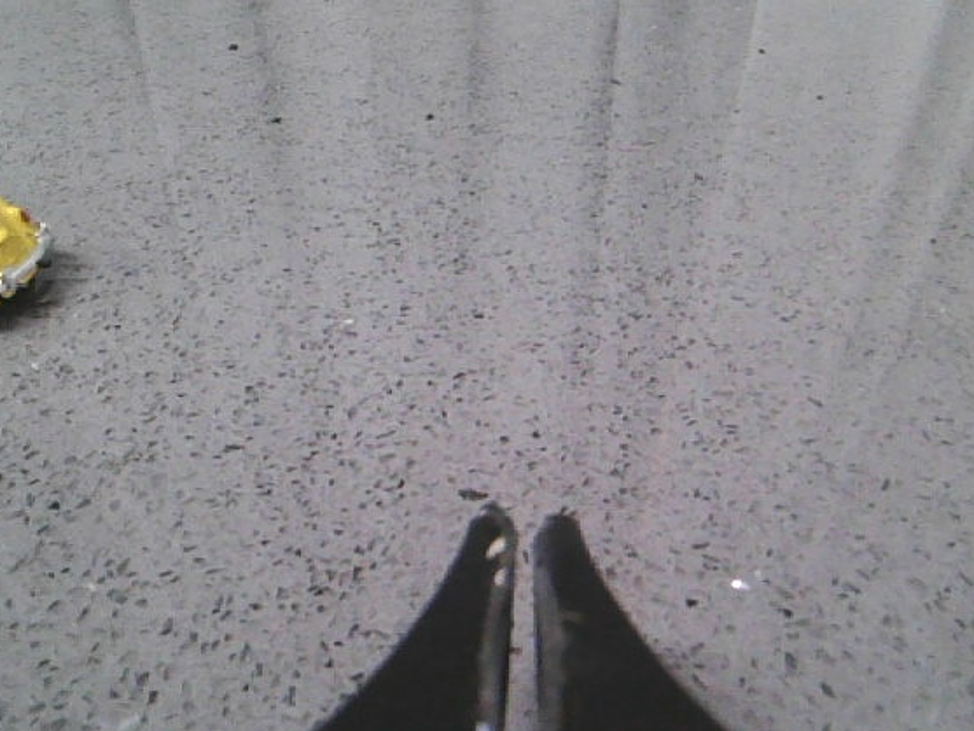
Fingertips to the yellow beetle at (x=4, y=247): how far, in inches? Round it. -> 7
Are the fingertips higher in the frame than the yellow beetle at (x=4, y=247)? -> no
